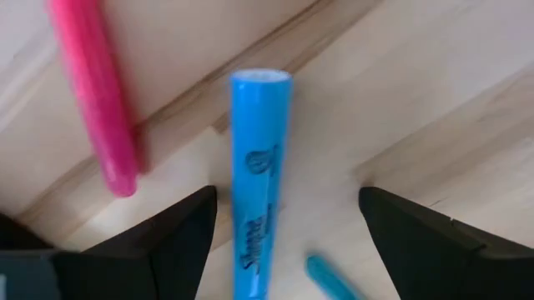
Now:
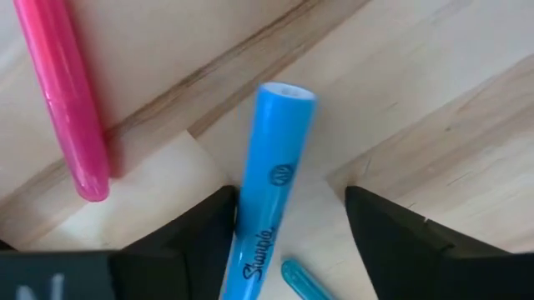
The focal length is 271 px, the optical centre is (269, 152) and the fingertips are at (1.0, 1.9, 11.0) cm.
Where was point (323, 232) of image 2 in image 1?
[346, 229]
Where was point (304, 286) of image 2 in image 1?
[328, 281]
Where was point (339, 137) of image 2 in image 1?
[358, 134]
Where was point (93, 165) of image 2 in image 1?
[121, 160]
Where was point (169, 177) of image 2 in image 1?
[195, 172]
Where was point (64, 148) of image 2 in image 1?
[94, 144]
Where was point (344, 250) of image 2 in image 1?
[367, 247]
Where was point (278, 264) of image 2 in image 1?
[300, 259]
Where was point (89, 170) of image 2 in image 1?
[118, 165]
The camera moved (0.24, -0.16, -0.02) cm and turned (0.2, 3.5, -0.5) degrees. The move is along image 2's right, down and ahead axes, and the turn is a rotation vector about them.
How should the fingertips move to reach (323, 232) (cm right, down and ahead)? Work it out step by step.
In image 1: (346, 229)
Lens distortion: small
With the camera's turn undone = (346, 229) rotated by (-0.2, -3.5, 0.5) degrees = (328, 229)
Parallax in x = 328 − 323 = 5 px, too small to triangulate
Estimated depth ≈ 11.9 cm
Right of the camera = (x − centre x) × depth ÷ focal length = (323 − 269) × 11.9 ÷ 271 = 2.4 cm
Down from the camera = (y − centre y) × depth ÷ focal length = (232 − 152) × 11.9 ÷ 271 = 3.5 cm
Offset = (right, down, depth) − fingertips = (2.4, 3.5, 11.9) − (1.0, 1.9, 11.0) = (1.4, 1.6, 0.9) cm
Between the fingers? no
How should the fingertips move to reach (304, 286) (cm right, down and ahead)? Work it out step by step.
In image 1: (328, 281)
Lens distortion: small
With the camera's turn undone = (328, 281) rotated by (-0.2, -3.5, 0.5) degrees = (310, 281)
Parallax in x = 310 − 304 = 6 px, too small to triangulate
Estimated depth ≈ 12.3 cm
Right of the camera = (x − centre x) × depth ÷ focal length = (304 − 269) × 12.3 ÷ 271 = 1.6 cm
Down from the camera = (y − centre y) × depth ÷ focal length = (286 − 152) × 12.3 ÷ 271 = 6.1 cm
Offset = (right, down, depth) − fingertips = (1.6, 6.1, 12.3) − (1.0, 1.9, 11.0) = (0.6, 4.2, 1.3) cm
Between the fingers? no
